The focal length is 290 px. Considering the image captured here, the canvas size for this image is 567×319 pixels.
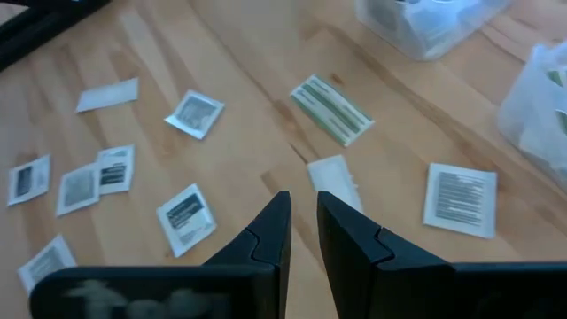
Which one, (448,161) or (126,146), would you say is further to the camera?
(126,146)

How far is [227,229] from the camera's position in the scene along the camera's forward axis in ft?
0.90

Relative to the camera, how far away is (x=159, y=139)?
333mm

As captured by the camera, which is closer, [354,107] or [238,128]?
[354,107]

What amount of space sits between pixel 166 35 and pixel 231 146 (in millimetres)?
213

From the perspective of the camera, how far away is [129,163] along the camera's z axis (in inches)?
12.87

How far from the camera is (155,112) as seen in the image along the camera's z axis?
34.9cm

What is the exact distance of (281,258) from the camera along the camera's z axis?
6.4cm

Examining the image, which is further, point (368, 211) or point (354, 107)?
point (354, 107)

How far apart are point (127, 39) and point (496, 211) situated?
491 mm

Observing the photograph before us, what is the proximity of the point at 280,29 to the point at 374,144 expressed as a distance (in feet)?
0.63

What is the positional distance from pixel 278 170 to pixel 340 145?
0.216 feet

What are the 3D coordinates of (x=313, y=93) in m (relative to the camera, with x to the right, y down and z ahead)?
(0.034, -0.069, 0.310)

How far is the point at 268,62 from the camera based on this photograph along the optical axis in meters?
0.34

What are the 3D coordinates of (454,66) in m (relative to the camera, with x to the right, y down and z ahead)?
(0.176, -0.093, 0.290)

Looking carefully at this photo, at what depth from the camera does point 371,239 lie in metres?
0.07

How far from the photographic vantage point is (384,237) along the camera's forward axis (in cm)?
7.0

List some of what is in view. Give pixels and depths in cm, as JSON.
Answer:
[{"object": "greenish strip", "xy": [331, 107], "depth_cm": 29.8}, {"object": "narrow white packet", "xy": [336, 181], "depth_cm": 27.0}, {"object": "square printed packet", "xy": [461, 199], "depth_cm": 23.9}]
